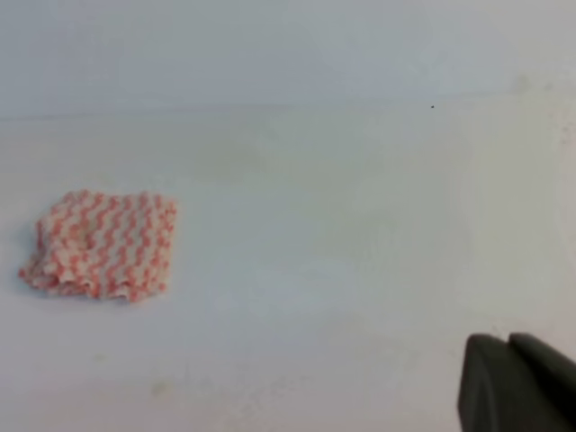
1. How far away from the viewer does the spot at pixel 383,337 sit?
around 328 mm
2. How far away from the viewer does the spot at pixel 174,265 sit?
around 362 mm
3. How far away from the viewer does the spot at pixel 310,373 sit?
around 305 mm
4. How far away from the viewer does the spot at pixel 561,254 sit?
around 391 mm
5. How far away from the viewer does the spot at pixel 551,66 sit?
around 558 mm
